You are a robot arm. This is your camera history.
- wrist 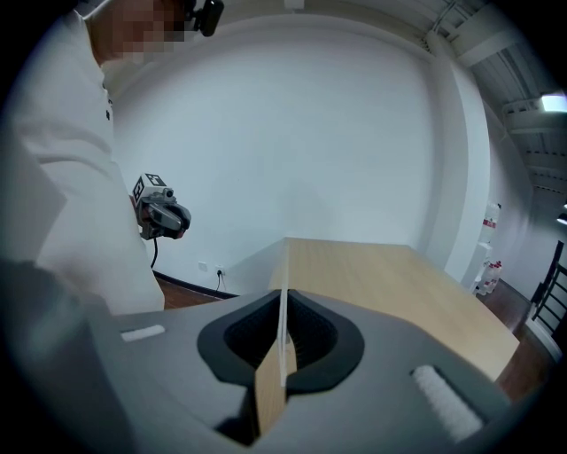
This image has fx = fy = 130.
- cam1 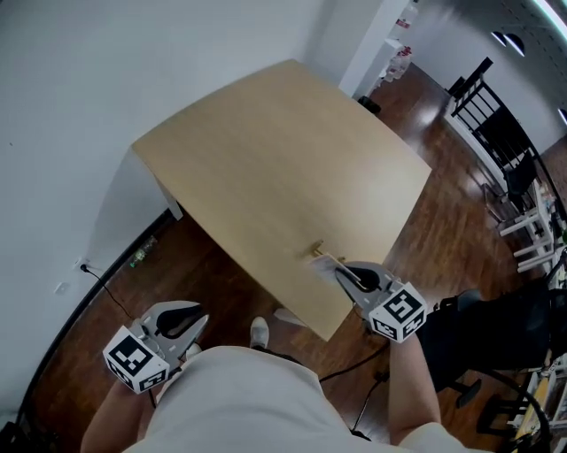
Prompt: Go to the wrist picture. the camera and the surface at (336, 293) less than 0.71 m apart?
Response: yes

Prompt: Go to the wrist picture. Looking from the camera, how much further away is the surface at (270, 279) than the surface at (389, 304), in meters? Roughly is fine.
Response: 0.75 m

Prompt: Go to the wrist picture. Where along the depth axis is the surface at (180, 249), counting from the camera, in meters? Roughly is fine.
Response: 1.14 m

